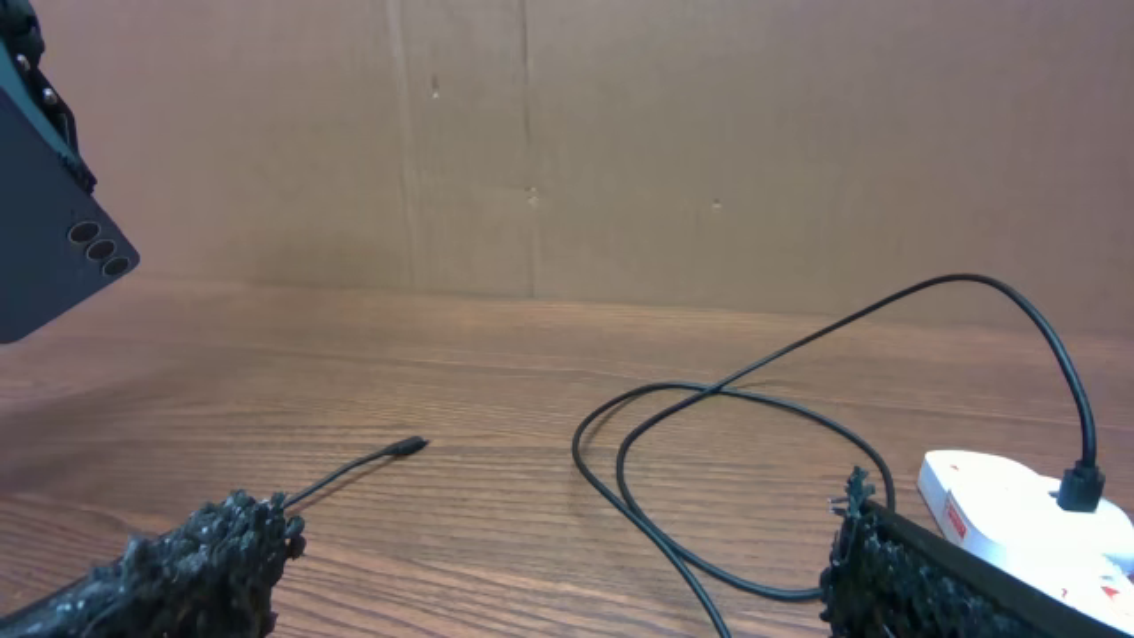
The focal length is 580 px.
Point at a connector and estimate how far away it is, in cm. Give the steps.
Location: (1081, 488)
Edge pixels: (1074, 511), (1088, 467)
Size in pixels = sqrt((1088 - 1074)^2 + (511 - 467)^2) = 46 px
Real size: about 2.2 cm
Distance from the camera = focal length * real size / size in pixels = 580 * 2.2 / 46 = 27.7 cm
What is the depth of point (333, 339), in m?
0.581
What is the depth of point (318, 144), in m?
0.650
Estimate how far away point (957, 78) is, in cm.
50.2
